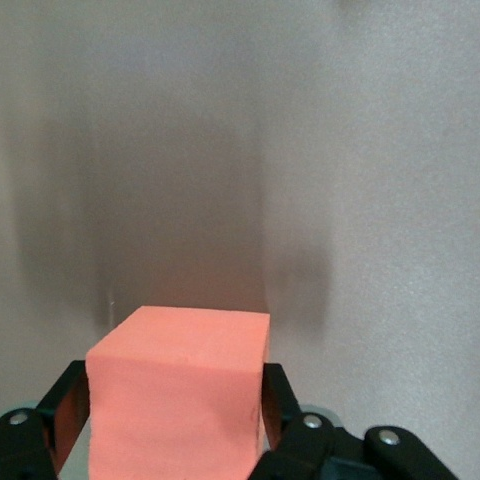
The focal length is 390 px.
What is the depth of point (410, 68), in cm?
14.9
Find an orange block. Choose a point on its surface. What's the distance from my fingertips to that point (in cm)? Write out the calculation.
Where the fingertips would meet: at (176, 390), depth: about 16.4 cm
Orange block: at (178, 400), depth: about 13.3 cm
Ahead = object depth - fingertip depth = 13.3 - 16.4 = -3.1 cm
Right of the fingertips: about 0.3 cm
Down from the fingertips: about -0.9 cm
Straight-line distance = sqrt(ahead^2 + right^2 + down^2) = sqrt((-3.1)^2 + 0.3^2 + (-0.9)^2) = 3.2 cm
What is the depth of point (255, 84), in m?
0.164
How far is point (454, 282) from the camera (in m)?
0.155
